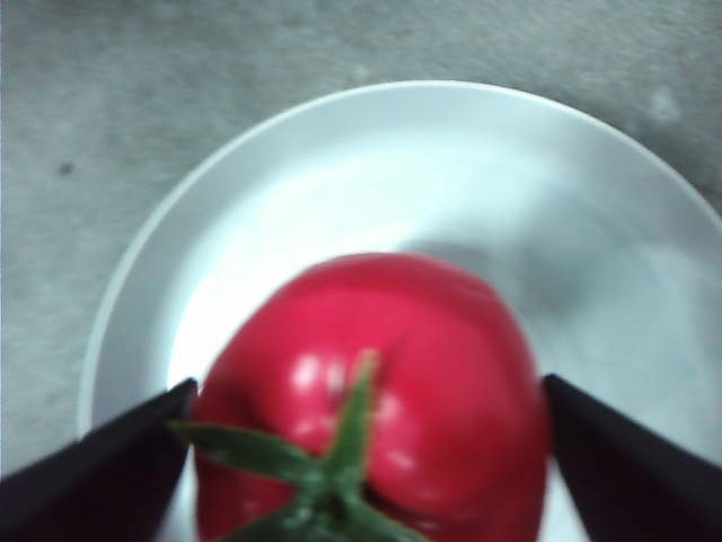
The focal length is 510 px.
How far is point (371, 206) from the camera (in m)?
0.151
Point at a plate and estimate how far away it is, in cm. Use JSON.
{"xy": [504, 183], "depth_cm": 14.5}
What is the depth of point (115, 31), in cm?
17.2
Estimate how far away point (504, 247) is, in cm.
14.5
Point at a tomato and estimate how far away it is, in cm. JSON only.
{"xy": [457, 452], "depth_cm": 8.0}
